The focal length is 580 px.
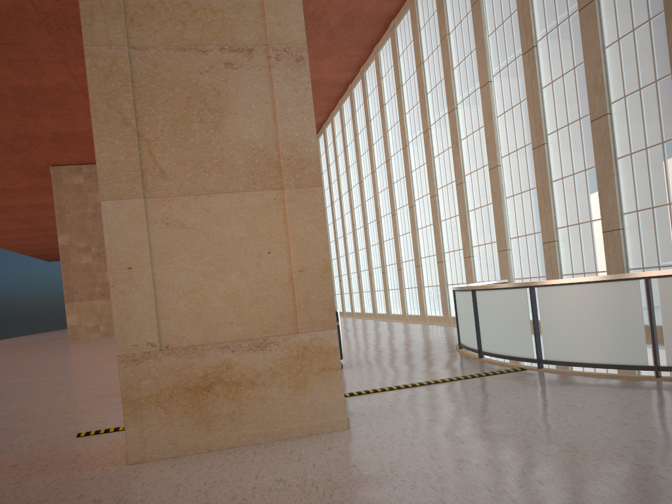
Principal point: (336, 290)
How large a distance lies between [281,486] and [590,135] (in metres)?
16.7

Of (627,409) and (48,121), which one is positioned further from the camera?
(48,121)

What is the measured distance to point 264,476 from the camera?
6565 mm

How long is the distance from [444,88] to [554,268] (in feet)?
39.6

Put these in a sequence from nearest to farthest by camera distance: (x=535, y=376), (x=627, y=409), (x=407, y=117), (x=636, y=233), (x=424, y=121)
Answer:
(x=627, y=409) < (x=535, y=376) < (x=636, y=233) < (x=424, y=121) < (x=407, y=117)

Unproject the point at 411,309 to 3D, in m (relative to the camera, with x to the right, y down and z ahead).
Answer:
(4.69, 1.21, 36.21)

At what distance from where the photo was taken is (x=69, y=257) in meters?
57.8

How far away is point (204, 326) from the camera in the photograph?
799cm

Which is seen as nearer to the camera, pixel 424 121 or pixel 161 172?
pixel 161 172

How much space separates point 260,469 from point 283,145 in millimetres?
4418

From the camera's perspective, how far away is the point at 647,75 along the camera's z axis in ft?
52.7

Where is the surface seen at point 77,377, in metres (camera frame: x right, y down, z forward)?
(-8.94, 3.01, 20.11)

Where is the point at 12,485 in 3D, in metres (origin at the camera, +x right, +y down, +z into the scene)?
(-4.07, 2.46, 7.31)

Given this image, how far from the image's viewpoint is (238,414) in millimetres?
8036

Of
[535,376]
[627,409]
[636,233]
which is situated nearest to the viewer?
[627,409]

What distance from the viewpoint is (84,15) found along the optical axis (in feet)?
25.4

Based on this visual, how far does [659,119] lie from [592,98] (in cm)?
278

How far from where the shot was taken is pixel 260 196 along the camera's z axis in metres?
8.22

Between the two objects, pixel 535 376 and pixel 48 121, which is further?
pixel 48 121

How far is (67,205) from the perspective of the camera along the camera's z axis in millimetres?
57890

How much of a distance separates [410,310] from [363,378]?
78.1 feet

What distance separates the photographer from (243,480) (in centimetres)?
648

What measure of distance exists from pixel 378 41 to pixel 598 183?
2268 centimetres
